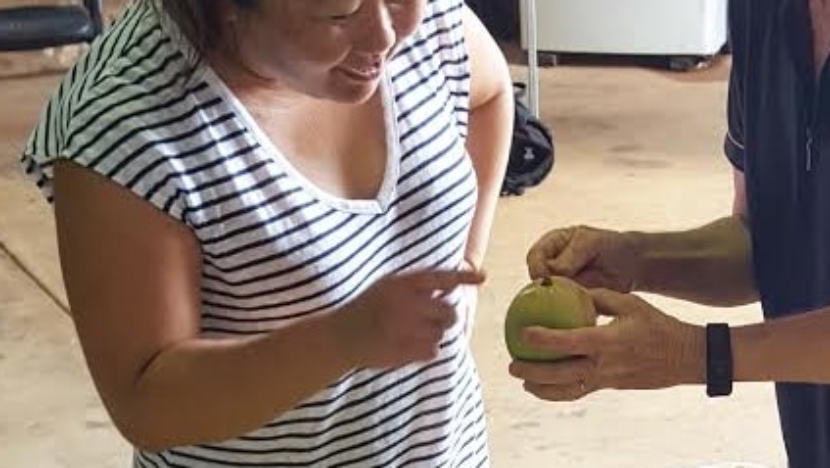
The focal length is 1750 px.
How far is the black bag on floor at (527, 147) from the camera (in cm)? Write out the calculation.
Edge pixels: (522, 84), (506, 197)
Actual size ≈ 34.8 cm
Size in pixels = √((522 − 506)² + (197 − 84)²) = 114 px
Depth = focal length × actual size ÷ size in pixels = 1750 × 34.8 ÷ 114 = 534.2 cm
